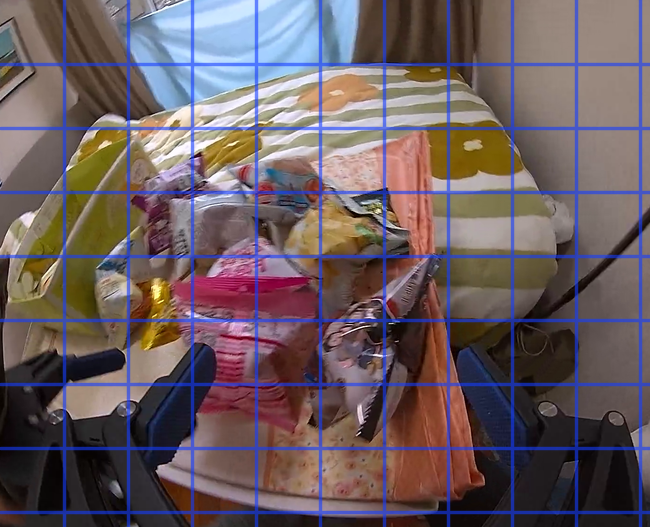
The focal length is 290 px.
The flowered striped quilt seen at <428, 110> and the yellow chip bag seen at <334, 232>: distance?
Approximately 28.5 in.
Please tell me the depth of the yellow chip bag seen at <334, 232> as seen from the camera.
9.0 in from the camera.
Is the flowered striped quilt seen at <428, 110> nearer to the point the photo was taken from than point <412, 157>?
no
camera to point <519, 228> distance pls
Point <519, 228> sits about 17.7 in away.
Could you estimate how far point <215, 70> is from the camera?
Point <215, 70> sits about 50.8 in away.
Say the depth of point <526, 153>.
Depth: 29.9 in.
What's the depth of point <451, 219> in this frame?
I'd say 19.8 in.
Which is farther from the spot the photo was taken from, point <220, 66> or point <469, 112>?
Point <220, 66> is the farther one.
